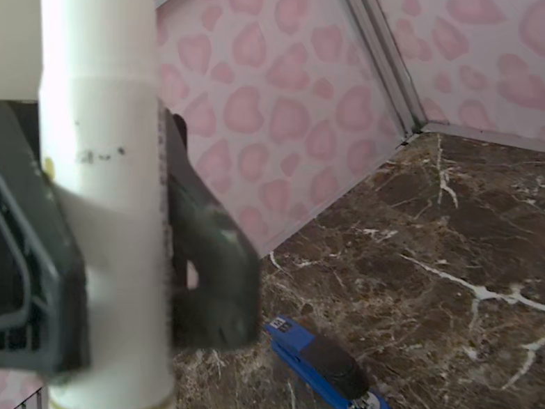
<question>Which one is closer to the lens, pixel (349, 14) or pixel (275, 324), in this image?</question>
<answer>Closer: pixel (275, 324)</answer>
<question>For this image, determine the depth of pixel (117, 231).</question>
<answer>The camera is 3.0 in from pixel (117, 231).</answer>
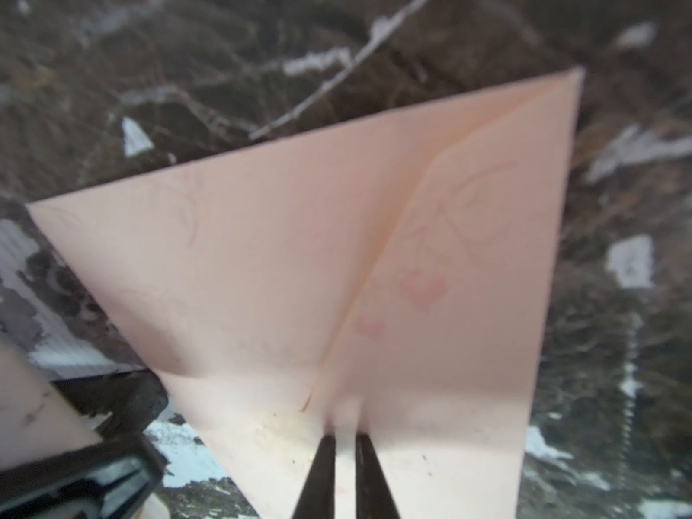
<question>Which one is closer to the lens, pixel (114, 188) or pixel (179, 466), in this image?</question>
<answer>Closer: pixel (114, 188)</answer>
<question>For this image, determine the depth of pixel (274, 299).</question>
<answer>The camera is 2.7 in from pixel (274, 299).</answer>
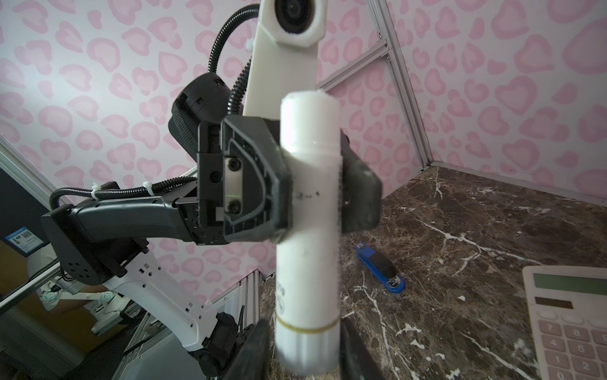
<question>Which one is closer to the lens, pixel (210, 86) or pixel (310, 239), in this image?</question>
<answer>Closer: pixel (310, 239)</answer>
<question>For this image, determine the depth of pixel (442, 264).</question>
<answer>The camera is 17.3 in from pixel (442, 264).</answer>
